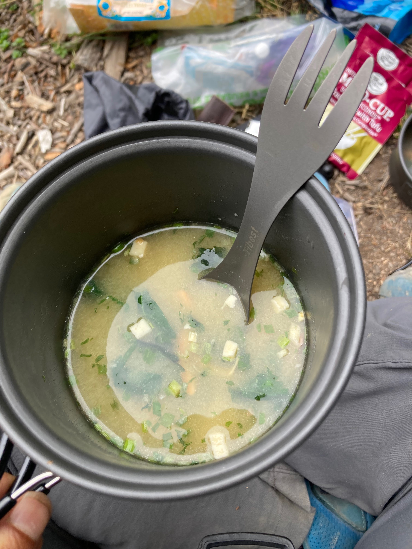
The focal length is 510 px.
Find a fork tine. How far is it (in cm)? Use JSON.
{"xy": [348, 103], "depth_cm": 19.6}
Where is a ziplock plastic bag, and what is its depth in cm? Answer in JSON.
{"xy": [237, 60], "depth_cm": 37.3}
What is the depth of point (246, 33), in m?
0.39
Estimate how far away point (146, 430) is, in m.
0.25
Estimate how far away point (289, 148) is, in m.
0.21
